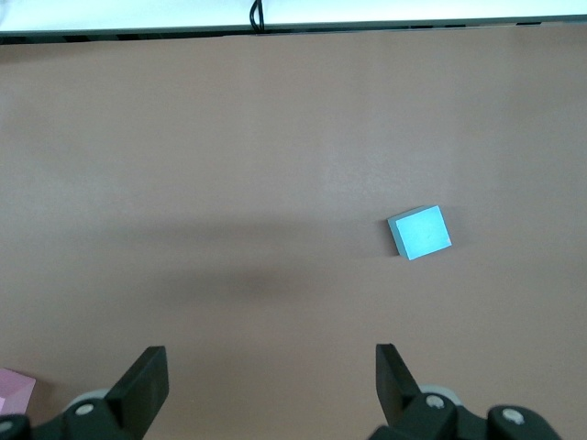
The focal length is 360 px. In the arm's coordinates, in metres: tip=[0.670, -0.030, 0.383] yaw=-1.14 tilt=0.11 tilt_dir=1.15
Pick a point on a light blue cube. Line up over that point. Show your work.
Light blue cube: pixel (418, 229)
Spot straight below the gripper: (304, 251)
Gap right in the image ≈ 0.158 m
Gap up in the image ≈ 0.035 m
Image right, in the arm's axes = (cos(yaw), sin(yaw)) = (cos(-1.14), sin(-1.14)) = (0.418, -0.909)
Image up, in the arm's axes = (-sin(yaw), cos(yaw)) = (0.909, 0.418)
Move = gap right × image right + gap up × image up = 0.158 × (0.418, -0.909) + 0.035 × (0.909, 0.418) = (0.098, -0.129) m
Goal = tip + move = (0.670, -0.030) + (0.098, -0.129) = (0.768, -0.159) m
Length of the move = √(0.098² + (-0.129)²) = 0.162 m
Already lined up (within 0.02 m)? 0.162 ≥ 0.02, so no
